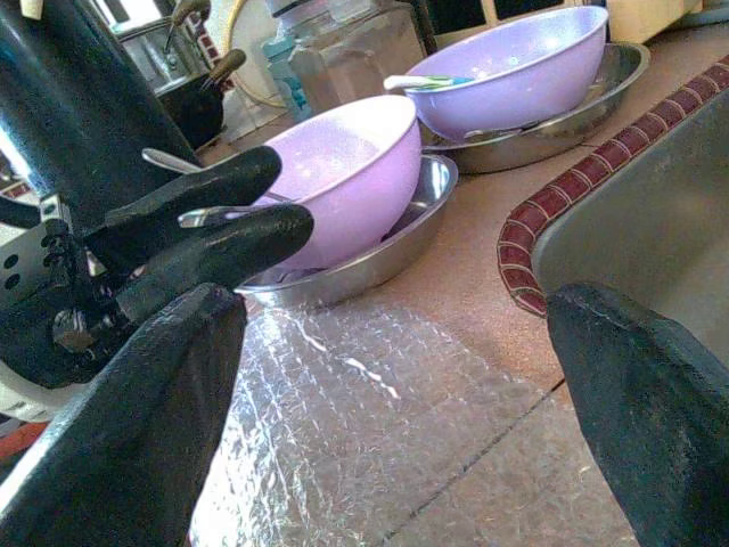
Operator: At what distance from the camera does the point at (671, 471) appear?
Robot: 6.2 centimetres
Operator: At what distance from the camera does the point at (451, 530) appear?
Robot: 13.1 centimetres
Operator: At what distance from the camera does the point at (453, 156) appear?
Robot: 30.8 centimetres
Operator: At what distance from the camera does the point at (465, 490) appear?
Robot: 14.0 centimetres
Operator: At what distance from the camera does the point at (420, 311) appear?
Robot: 22.1 centimetres
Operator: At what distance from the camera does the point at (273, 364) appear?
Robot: 23.5 centimetres
